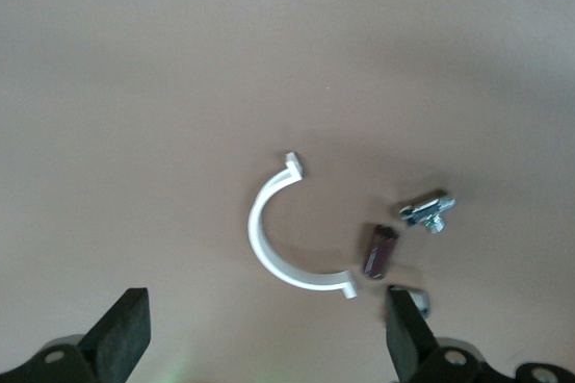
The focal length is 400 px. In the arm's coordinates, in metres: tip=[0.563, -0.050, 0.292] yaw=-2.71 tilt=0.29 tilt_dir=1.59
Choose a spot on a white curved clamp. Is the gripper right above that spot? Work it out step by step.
White curved clamp: at (303, 279)
Where the gripper would land: (315, 123)
Gap right in the picture ≈ -0.014 m
Gap up in the picture ≈ -0.198 m
Picture right, in the arm's axes = (cos(yaw), sin(yaw)) = (cos(-2.71), sin(-2.71)) = (-0.908, -0.418)
Picture up, in the arm's axes = (-sin(yaw), cos(yaw)) = (0.418, -0.908)
Move = gap right · picture right + gap up · picture up = -0.014 · (-0.908, -0.418) + (-0.198) · (0.418, -0.908) = (-0.070, 0.186) m
Target = tip + move = (0.563, -0.050) + (-0.070, 0.186) = (0.493, 0.136) m
Distance to move = √((-0.070)² + 0.186²) = 0.199 m
Lined up (within 0.02 m)? 0.199 ≥ 0.02, so no
